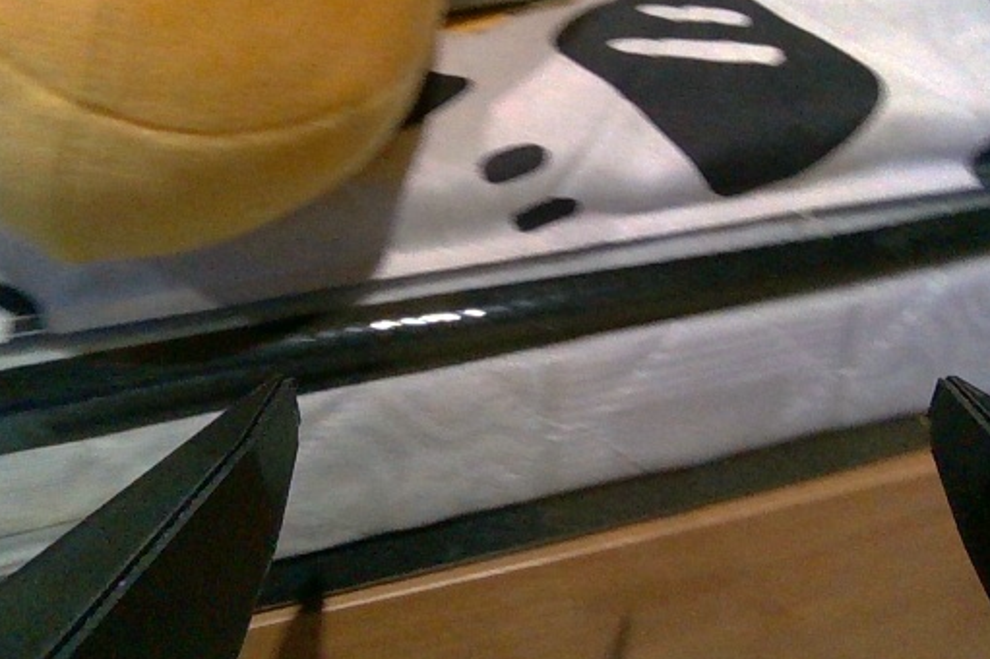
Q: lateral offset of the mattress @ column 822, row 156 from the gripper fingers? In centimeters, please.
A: 6.1 cm to the right.
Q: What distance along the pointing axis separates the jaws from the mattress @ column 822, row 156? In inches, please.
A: Around 3.9 in.
